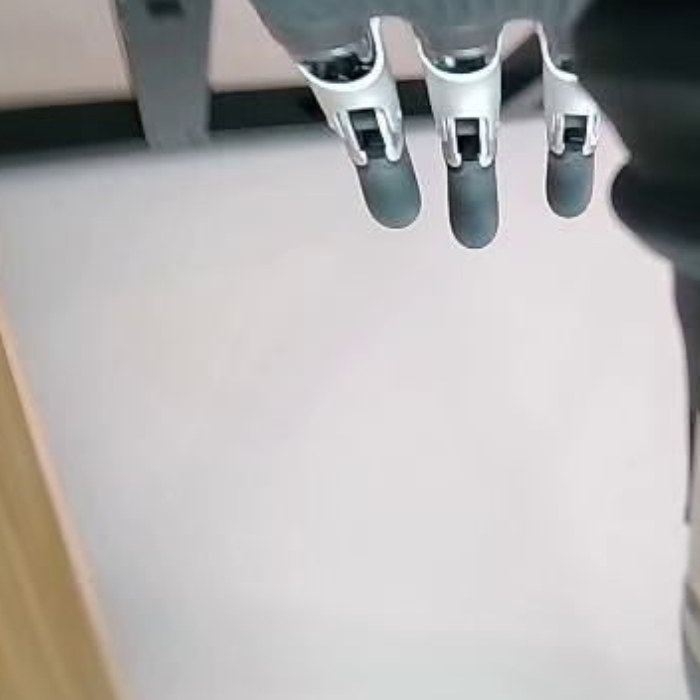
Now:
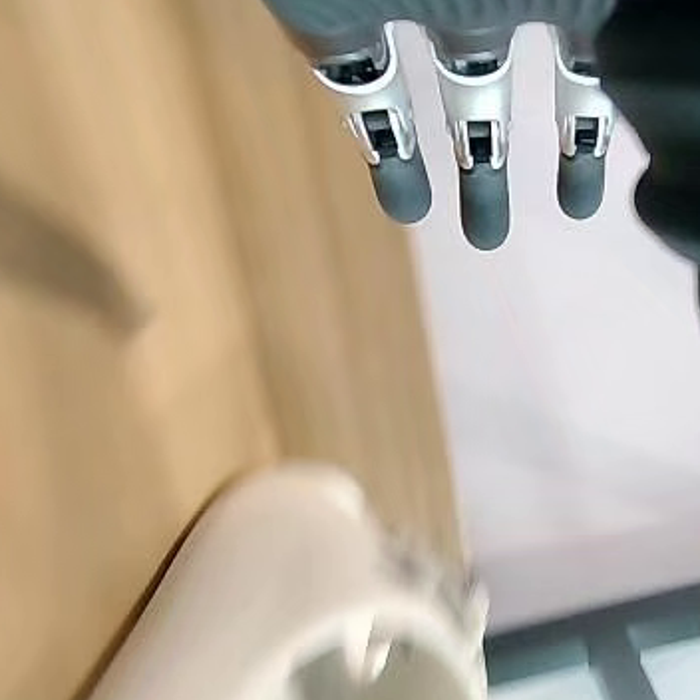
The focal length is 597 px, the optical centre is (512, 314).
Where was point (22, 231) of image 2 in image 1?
out of view
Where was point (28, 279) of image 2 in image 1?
out of view
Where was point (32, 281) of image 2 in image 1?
out of view
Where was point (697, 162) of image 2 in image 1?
on the gripper
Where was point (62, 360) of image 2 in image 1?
out of view
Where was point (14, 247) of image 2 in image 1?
out of view
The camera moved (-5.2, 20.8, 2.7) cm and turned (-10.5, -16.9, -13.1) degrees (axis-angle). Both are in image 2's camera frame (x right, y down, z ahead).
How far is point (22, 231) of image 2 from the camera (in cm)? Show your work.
Match in image 1: out of view, so can't triangulate
Depth ≈ 12.0 cm
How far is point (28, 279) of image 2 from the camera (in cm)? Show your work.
Match in image 1: out of view, so can't triangulate
Depth ≈ 12.1 cm
